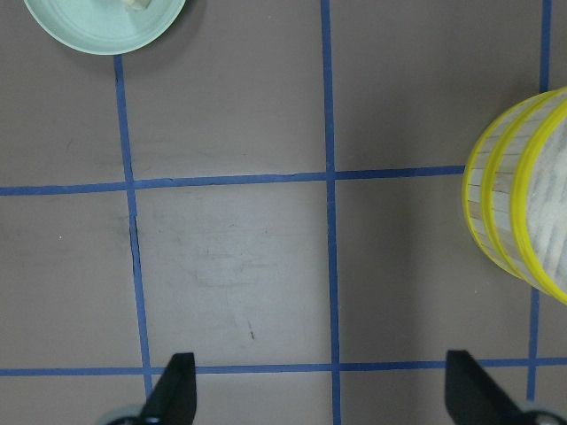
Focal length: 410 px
Which is at less depth: the spot at pixel (97, 403) or the spot at pixel (426, 64)? The spot at pixel (426, 64)
what is distance of the spot at pixel (384, 173) to the camera 47.9 centimetres
How far from the spot at pixel (426, 64) is the spot at pixel (97, 403)? 58.5 centimetres
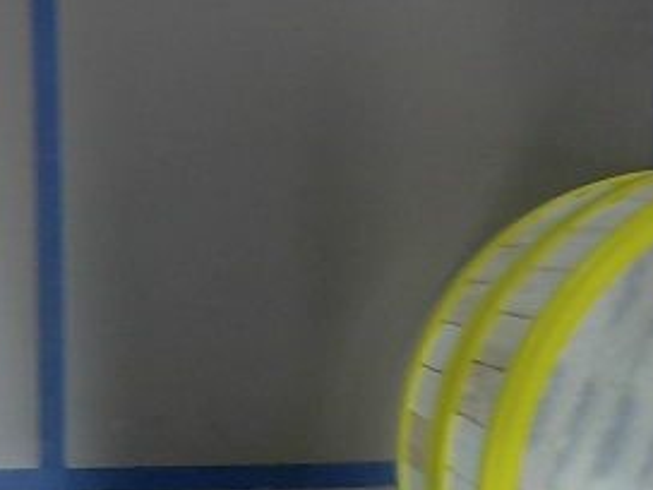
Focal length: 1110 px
Which is at less depth: the spot at pixel (478, 371) or the spot at pixel (116, 231)? The spot at pixel (478, 371)
what is distance of the spot at pixel (234, 181) to the camera 42.5 centimetres
How far from the spot at pixel (234, 181) is the spot at pixel (123, 56)? 6.2 centimetres
